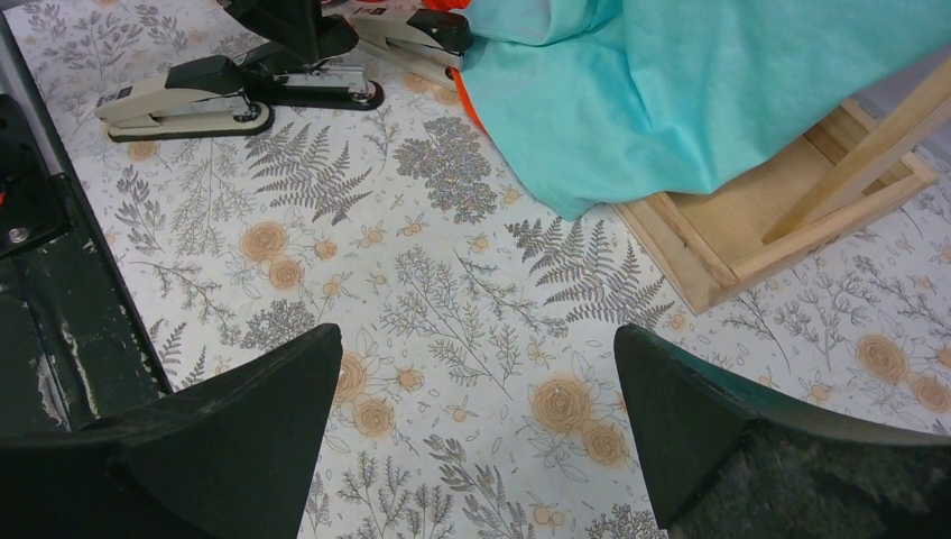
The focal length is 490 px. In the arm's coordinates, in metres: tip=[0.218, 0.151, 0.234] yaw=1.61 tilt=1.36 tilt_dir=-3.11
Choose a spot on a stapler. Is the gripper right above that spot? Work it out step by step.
Stapler: at (421, 38)
Where the gripper would land: (478, 447)
Error right in the picture ≈ -0.056 m
Error up in the picture ≈ 0.381 m
Picture right, in the arm's axes = (cos(yaw), sin(yaw)) = (cos(1.61), sin(1.61)) = (-0.039, 0.999)
Picture up, in the arm's axes = (-sin(yaw), cos(yaw)) = (-0.999, -0.039)
Move = error right × picture right + error up × picture up = -0.056 × (-0.039, 0.999) + 0.381 × (-0.999, -0.039) = (-0.378, -0.071) m
Target = tip + move = (0.218, 0.151) + (-0.378, -0.071) = (-0.160, 0.080) m
Length of the move = √((-0.378)² + (-0.071)²) = 0.385 m
Lined up (within 0.02 m)? 0.385 ≥ 0.02, so no
